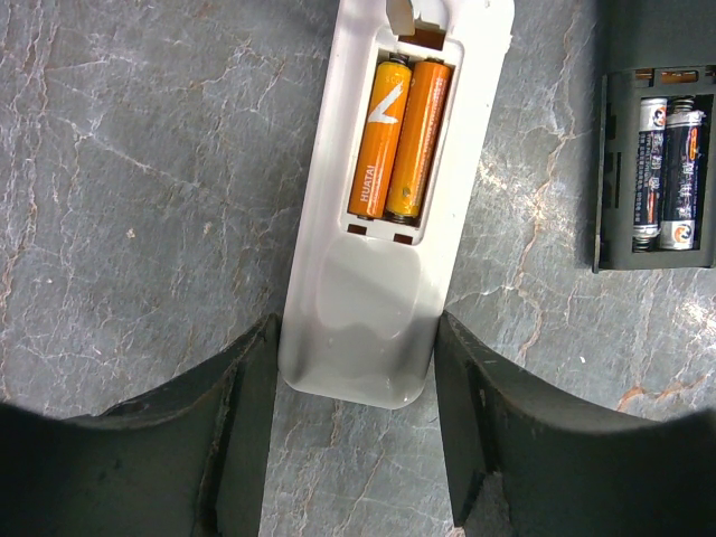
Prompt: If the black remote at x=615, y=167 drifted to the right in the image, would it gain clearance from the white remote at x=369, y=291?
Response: yes

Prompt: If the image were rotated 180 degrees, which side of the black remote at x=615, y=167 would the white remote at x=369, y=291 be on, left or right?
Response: right

